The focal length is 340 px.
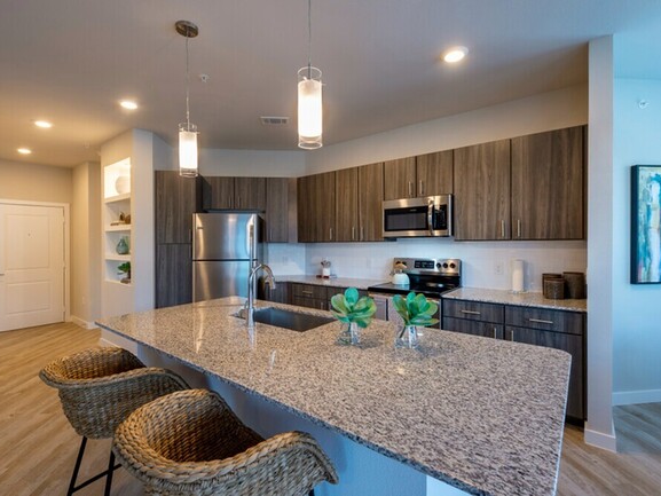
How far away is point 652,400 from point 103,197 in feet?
20.2

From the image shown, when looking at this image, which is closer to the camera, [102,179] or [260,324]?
[260,324]

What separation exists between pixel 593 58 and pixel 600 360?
193cm

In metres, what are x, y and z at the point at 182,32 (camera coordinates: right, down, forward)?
(-0.90, -1.31, 2.09)

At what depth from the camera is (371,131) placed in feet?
13.0

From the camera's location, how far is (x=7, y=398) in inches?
119

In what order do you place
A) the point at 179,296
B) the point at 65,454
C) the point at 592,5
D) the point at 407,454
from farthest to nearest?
the point at 179,296 → the point at 65,454 → the point at 592,5 → the point at 407,454

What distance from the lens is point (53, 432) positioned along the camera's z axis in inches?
97.3

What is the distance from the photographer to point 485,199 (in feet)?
9.89

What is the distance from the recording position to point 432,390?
103 cm

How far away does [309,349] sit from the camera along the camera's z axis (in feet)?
4.72

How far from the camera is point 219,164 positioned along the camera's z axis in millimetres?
4685

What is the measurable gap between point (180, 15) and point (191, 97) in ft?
3.81

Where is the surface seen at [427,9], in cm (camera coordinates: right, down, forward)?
(54, -132, 189)

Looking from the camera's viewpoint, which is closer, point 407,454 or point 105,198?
point 407,454

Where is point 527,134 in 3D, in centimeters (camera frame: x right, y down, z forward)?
(171, -98, 293)

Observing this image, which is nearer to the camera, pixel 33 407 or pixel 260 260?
pixel 33 407

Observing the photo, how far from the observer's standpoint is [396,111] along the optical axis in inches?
133

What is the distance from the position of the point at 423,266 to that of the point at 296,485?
2.94m

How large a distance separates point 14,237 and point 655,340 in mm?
7986

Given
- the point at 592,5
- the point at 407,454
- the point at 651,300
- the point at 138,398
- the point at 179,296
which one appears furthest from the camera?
the point at 179,296

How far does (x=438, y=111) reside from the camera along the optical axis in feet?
11.1

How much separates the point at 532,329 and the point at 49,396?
13.3 feet
